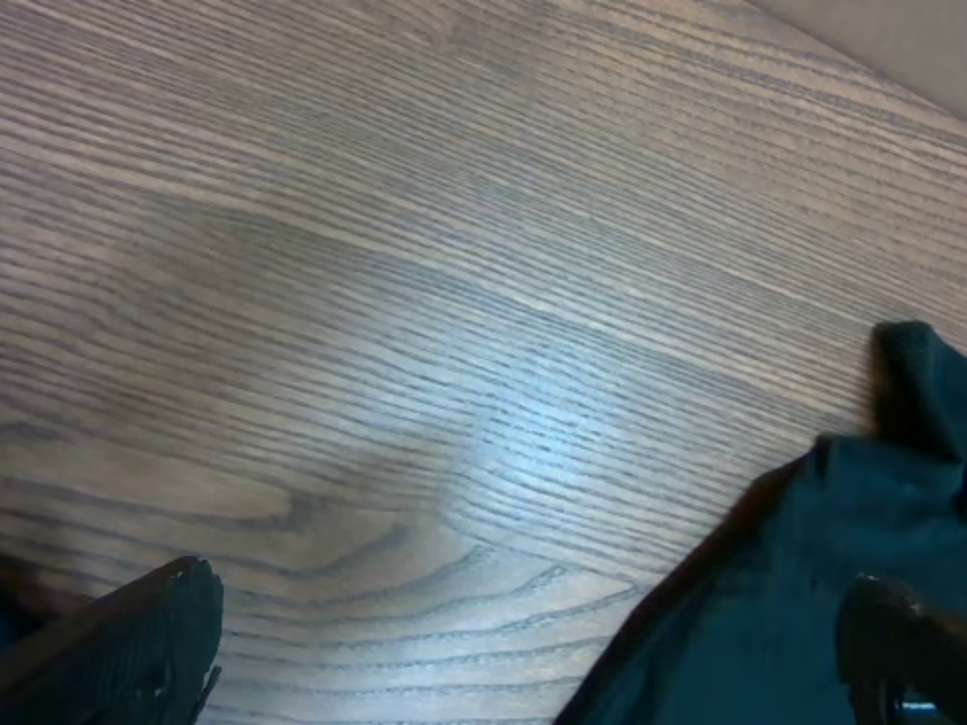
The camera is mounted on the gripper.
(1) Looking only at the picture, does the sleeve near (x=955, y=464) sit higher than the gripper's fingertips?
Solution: Yes.
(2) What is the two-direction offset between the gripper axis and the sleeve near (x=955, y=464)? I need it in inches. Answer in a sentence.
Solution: To line the gripper up with the sleeve near (x=955, y=464) in its own frame, it should move 7.2in right and 3.6in down.
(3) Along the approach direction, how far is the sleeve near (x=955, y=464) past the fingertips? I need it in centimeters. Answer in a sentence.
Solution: The gripper's remaining advance to be level with the sleeve near (x=955, y=464) is 16.3cm.
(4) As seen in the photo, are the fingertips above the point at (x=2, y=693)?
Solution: Yes.
